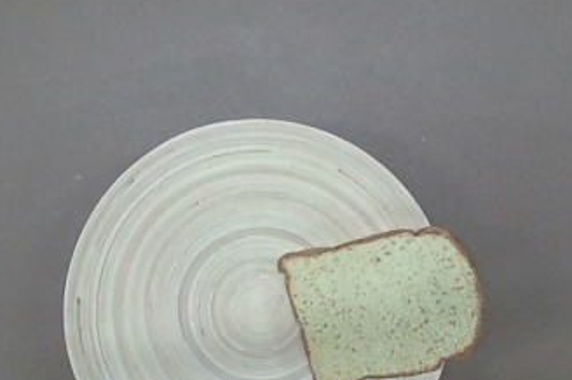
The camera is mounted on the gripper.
The real-world width of the bread is close to 138 millimetres.
The direct distance between the plate at [190, 368] and the bread at [389, 304] works out to 169 millimetres.
